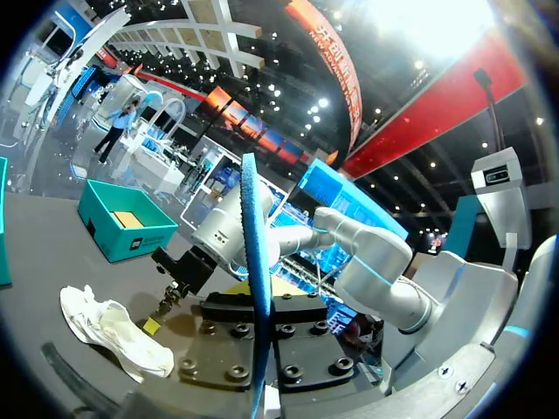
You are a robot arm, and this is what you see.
Q1. How far apart are the surface at (405,310) and the surface at (186,74) in real space, point to point? In meters, please. Format: JSON
A1. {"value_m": 9.6}

Q2. Would the surface at (212,239) be more than 0.22 m from the camera in this shot? Format: JSON
A2. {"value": true}

Q3. How far apart are the surface at (384,140) and the surface at (212,239) in real space, point to point? In meters, please. Format: JSON
A3. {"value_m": 5.7}

Q4. Report the depth value at the surface at (405,310). In meters, please. Format: JSON
A4. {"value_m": 0.3}

Q5. depth of the surface at (141,155)
In meters, please. Format: JSON
A5. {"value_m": 4.2}

